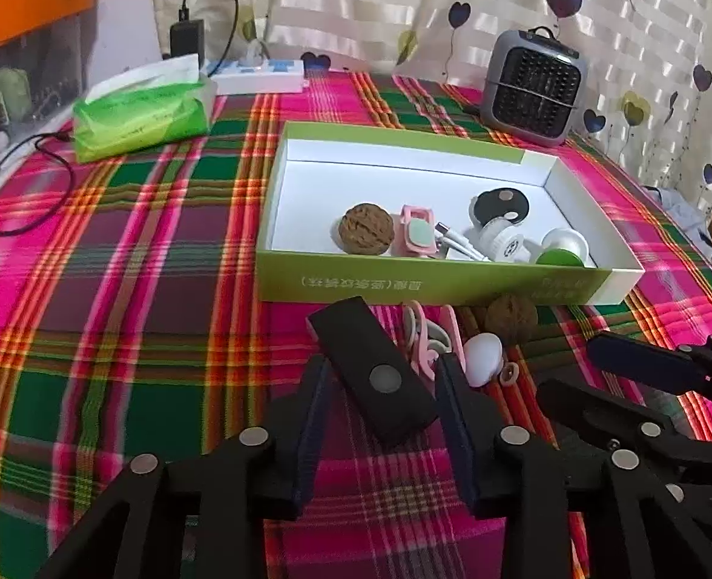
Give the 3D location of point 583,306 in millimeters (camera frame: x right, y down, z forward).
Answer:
(150, 13, 215)

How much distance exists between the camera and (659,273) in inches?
9.98

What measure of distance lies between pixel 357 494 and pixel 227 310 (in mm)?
108

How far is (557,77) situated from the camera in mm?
330

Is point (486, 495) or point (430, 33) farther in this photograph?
point (430, 33)

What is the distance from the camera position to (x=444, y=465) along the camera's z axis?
14.3 centimetres

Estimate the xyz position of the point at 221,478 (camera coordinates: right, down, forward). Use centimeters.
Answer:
(-2.8, 3.9, 6.6)

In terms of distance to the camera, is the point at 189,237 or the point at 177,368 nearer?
the point at 177,368

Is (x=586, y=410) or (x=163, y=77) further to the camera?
(x=163, y=77)

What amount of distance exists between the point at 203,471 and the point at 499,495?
0.07m

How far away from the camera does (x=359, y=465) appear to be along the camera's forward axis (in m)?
0.14

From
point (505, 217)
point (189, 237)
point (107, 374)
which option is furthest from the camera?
point (505, 217)

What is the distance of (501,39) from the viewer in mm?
333

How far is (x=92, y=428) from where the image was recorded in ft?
0.42

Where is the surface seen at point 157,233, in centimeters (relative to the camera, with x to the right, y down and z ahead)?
(-13.0, -3.5, 21.7)

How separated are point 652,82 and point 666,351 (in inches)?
28.17

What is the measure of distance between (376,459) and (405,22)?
542 millimetres

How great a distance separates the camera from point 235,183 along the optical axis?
259 mm

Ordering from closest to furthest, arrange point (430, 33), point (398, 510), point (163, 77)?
point (398, 510)
point (163, 77)
point (430, 33)

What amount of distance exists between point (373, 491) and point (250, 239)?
158mm

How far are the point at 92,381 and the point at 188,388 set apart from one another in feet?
0.17

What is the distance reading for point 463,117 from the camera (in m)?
0.42

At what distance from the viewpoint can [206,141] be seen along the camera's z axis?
30.0 centimetres
